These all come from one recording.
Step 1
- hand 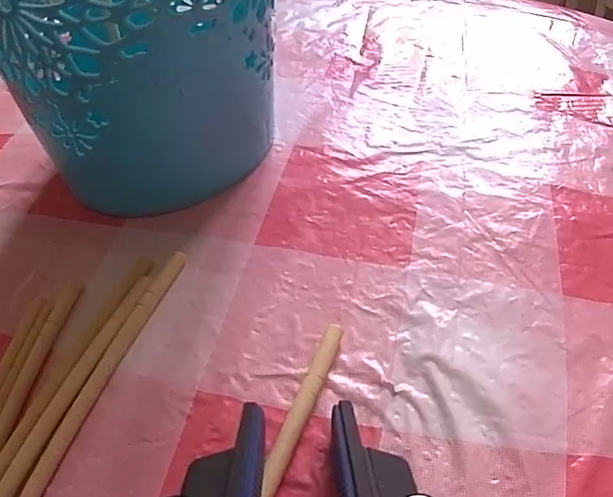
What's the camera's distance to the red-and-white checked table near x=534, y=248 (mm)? About 162 mm.
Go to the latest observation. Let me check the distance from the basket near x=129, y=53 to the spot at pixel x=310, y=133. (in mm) About 99 mm.
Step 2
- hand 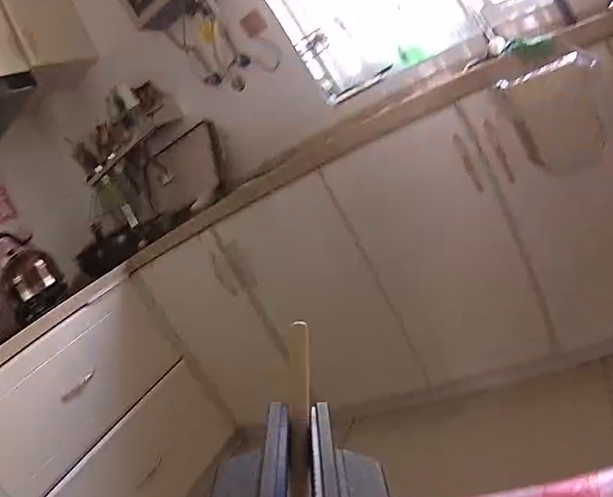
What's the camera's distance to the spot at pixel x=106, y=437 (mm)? About 1203 mm.
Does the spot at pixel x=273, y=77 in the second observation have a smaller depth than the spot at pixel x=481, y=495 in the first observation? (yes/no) No.
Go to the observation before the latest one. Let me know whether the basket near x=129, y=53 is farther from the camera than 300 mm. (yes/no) No.
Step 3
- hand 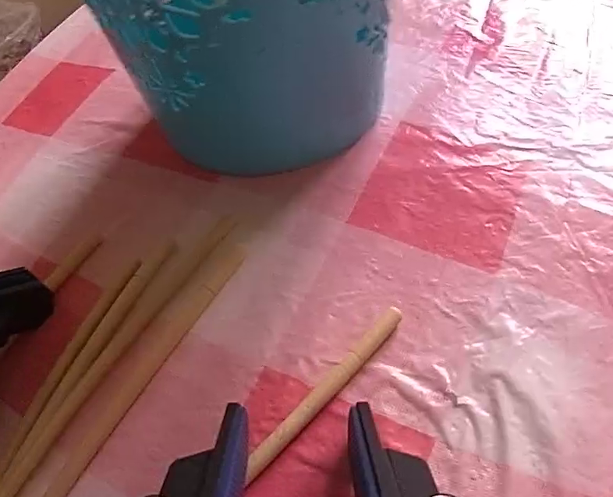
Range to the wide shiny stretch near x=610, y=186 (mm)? About 161 mm.
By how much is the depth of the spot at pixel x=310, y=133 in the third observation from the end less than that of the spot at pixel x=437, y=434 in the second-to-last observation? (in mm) 960 mm.
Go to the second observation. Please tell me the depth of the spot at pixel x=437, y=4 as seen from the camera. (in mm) About 1417 mm.
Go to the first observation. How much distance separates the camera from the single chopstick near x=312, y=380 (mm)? About 136 mm.
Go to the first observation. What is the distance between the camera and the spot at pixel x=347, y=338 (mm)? About 144 mm.
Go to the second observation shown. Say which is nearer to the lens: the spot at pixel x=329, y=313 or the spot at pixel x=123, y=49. The spot at pixel x=329, y=313.
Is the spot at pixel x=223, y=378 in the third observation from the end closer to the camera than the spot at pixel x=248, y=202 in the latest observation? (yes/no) Yes.
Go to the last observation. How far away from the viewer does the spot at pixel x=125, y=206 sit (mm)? About 186 mm.
